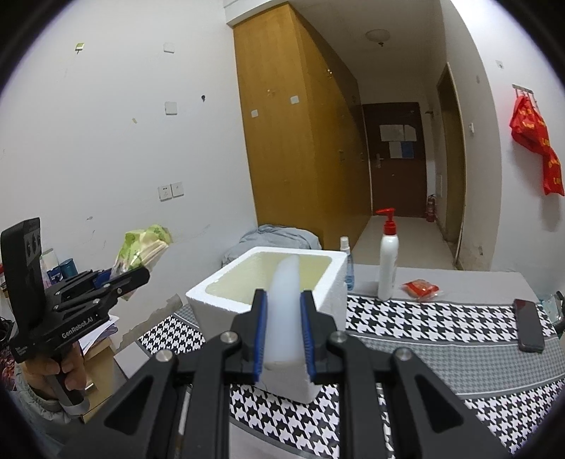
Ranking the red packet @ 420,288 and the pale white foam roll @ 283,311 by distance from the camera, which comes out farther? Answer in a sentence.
It's the red packet.
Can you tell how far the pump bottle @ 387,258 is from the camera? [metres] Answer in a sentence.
It's 0.40 m away.
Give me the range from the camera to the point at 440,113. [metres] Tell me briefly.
Looks like 1.84 m.
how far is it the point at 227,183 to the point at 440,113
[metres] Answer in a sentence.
It's about 2.72 m.
